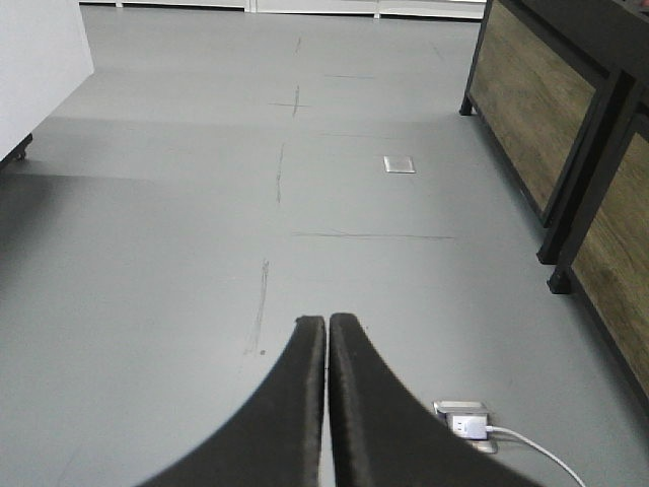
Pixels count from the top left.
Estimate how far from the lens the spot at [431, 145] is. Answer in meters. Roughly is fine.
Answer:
2.17
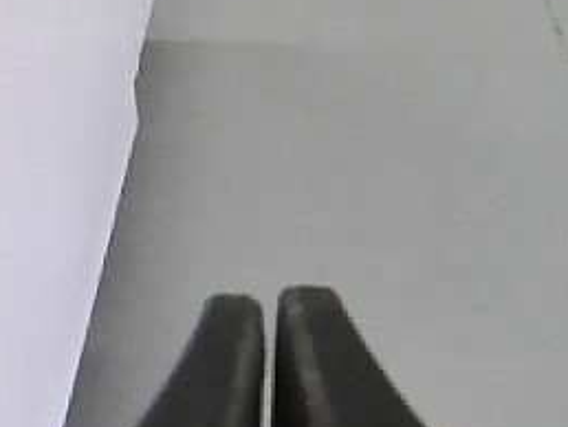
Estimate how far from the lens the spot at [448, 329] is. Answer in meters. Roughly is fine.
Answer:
1.36
